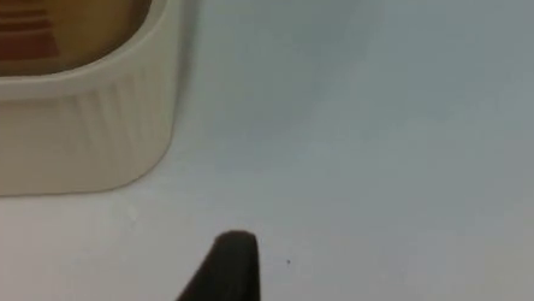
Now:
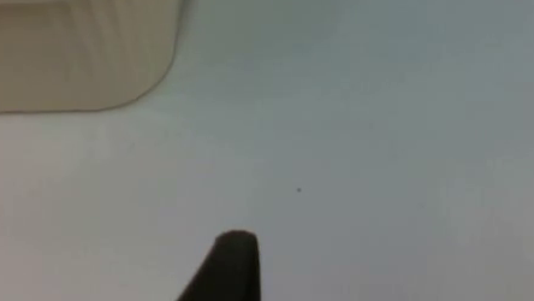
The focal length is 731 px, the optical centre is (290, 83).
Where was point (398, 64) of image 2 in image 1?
[378, 141]
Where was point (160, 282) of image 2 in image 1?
out of view
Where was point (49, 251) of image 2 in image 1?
out of view
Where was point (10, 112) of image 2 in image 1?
[21, 195]
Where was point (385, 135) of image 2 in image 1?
[367, 208]
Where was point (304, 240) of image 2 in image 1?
out of view
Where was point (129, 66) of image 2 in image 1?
[131, 150]
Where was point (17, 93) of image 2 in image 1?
[28, 177]
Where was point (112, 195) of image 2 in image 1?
[115, 271]
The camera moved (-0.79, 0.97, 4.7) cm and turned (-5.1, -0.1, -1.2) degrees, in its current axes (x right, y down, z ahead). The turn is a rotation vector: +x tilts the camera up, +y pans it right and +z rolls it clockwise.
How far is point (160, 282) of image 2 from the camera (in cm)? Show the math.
In image 1: out of view, so can't triangulate
Depth ~ 41.2 cm
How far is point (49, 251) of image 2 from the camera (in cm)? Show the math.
In image 1: out of view, so can't triangulate
Depth ~ 42.6 cm
